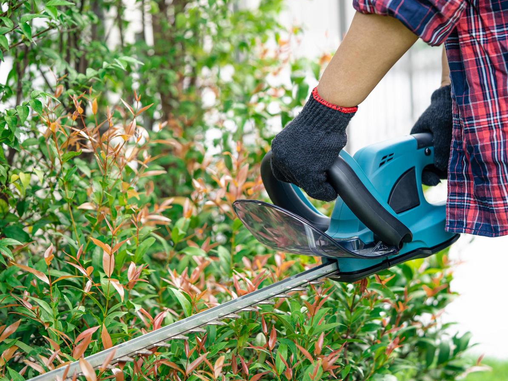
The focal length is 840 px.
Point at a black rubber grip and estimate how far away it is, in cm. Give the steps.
Location: (348, 196)
Edges: (261, 174), (411, 233)
Size in pixels = √((411 − 261)² + (233 − 174)²) = 161 px
Actual size ≈ 20.7 cm
Distance = focal length × actual size ÷ size in pixels = 840 × 20.7 ÷ 161 = 108.0 cm
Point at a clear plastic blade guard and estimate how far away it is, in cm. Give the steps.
Location: (300, 233)
Edges: (236, 213), (396, 252)
Size in pixels = √((396 − 236)² + (252 − 213)²) = 165 px
Actual size ≈ 21.3 cm
Distance = focal length × actual size ÷ size in pixels = 840 × 21.3 ÷ 165 = 108.4 cm
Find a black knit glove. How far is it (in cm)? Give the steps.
Location: (311, 146)
Edges: (296, 185), (328, 102)
Size in pixels = √((328 − 296)² + (185 − 102)²) = 89 px
Actual size ≈ 10.7 cm
Distance = focal length × actual size ÷ size in pixels = 840 × 10.7 ÷ 89 = 101.0 cm
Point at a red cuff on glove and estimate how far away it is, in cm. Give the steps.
Location: (332, 105)
Edges: (312, 94), (355, 112)
Size in pixels = √((355 − 312)² + (112 − 94)²) = 47 px
Actual size ≈ 5.5 cm
Distance = focal length × actual size ÷ size in pixels = 840 × 5.5 ÷ 47 = 98.3 cm
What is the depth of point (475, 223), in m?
1.03
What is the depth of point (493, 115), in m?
0.98
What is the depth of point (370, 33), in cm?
94.1
